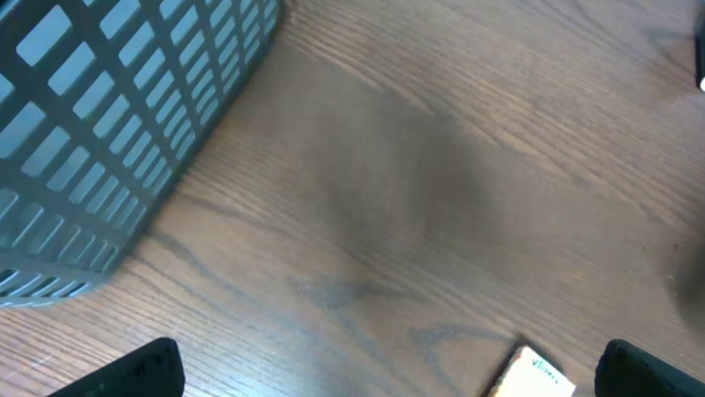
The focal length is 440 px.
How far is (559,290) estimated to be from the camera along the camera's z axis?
15.98 inches

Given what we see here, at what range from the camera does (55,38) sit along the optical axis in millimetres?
191

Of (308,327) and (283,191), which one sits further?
(283,191)

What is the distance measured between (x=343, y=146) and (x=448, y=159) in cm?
10.7

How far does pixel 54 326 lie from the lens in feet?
1.208

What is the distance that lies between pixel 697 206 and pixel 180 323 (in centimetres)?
53.5

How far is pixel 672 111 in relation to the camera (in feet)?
1.593

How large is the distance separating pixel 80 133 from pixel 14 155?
0.039 metres

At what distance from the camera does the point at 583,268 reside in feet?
1.361

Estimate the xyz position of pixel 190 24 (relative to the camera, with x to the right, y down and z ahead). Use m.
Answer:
(-0.101, -0.108, 0.283)

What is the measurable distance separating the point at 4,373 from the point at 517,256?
44.1 cm

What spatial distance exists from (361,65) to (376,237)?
0.190 m

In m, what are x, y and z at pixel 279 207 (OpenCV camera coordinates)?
(-0.067, 0.009, 0.413)

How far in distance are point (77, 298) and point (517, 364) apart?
0.371 metres

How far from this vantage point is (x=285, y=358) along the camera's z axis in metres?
0.371

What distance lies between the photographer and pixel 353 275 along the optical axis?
0.397 meters

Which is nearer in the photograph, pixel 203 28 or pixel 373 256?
pixel 203 28

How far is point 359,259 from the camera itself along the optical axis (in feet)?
1.320

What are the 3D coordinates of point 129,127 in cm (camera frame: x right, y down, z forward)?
(-13.5, -4.3, 27.7)

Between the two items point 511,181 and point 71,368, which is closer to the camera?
point 71,368

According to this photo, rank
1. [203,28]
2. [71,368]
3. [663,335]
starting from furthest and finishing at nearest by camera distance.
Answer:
[663,335]
[71,368]
[203,28]

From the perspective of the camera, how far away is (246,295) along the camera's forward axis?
386 mm

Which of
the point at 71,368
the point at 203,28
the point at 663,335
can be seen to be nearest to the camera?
the point at 203,28
